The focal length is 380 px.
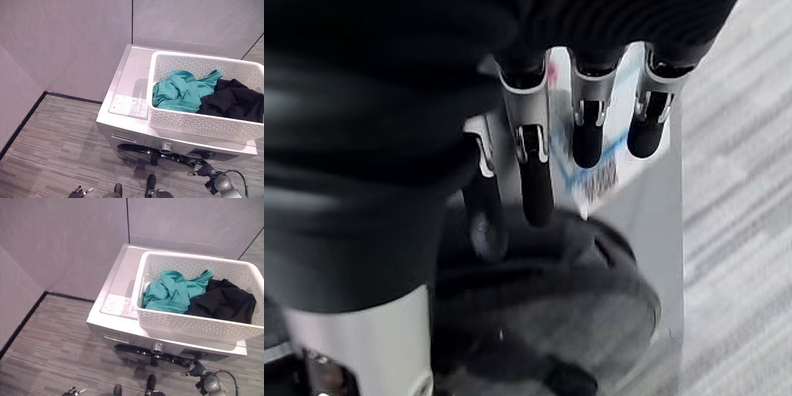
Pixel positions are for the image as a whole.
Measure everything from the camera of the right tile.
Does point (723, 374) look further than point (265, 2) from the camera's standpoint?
Yes

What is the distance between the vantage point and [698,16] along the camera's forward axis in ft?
0.246

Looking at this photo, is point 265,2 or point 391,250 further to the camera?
point 391,250

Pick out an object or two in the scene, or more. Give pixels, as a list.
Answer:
- door (570, 293)

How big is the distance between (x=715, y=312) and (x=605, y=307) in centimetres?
58.7

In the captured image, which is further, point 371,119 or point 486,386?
point 486,386

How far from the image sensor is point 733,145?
0.798 meters

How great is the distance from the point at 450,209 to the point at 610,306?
2.98 inches

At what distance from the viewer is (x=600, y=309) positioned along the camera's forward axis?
0.150 metres

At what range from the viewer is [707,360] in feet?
1.952

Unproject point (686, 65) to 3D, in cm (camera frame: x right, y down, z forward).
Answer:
(4.0, -3.3, 10.0)

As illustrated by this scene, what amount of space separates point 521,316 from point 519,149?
0.059 m

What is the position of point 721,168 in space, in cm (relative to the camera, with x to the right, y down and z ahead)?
(40.3, -6.0, 77.9)

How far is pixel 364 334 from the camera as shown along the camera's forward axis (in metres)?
0.075

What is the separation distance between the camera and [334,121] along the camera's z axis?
2.01 inches

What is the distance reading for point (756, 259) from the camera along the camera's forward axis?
654 mm

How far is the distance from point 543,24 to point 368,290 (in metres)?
0.057

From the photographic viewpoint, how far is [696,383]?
0.582 metres
